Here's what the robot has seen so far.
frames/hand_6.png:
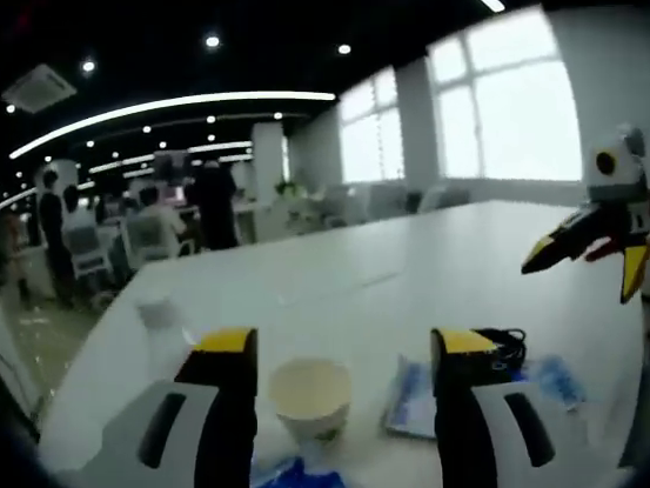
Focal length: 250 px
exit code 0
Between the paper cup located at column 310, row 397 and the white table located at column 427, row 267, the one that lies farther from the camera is the white table.
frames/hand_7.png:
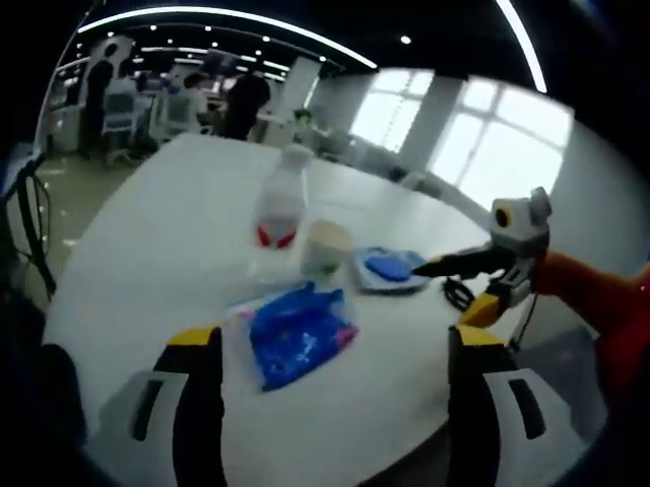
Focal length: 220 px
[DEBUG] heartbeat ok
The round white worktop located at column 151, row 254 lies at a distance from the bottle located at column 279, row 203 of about 0.20 meters.
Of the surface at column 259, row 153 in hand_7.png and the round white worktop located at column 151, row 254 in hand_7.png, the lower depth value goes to the round white worktop located at column 151, row 254 in hand_7.png.
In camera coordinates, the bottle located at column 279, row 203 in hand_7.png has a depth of 0.22 meters.
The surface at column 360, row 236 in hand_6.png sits 1.02 meters from the camera.
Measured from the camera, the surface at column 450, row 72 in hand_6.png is 2.14 meters away.
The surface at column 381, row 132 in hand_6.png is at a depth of 3.51 meters.
